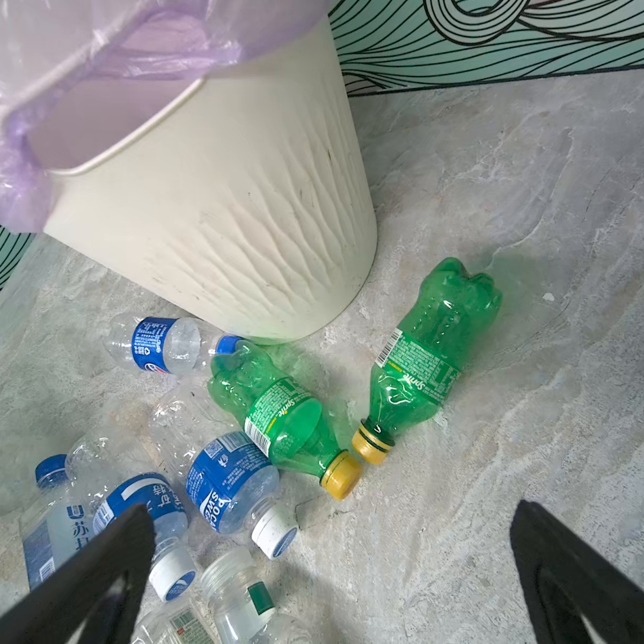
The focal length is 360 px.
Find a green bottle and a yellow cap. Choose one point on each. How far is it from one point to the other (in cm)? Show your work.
Green bottle: pixel (425, 354), depth ~ 26.5 cm
Yellow cap: pixel (342, 475), depth ~ 26.6 cm
Gap in the image plane ~ 10.3 cm
Depth gap = 26.6 - 26.5 = 0.1 cm
Distance = sqrt(gap in the image plane**2 + depth gap**2) = sqrt(10.3**2 + 0.1**2) = 10.3 cm
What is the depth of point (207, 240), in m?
0.220
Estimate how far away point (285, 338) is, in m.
0.368
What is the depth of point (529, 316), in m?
0.309
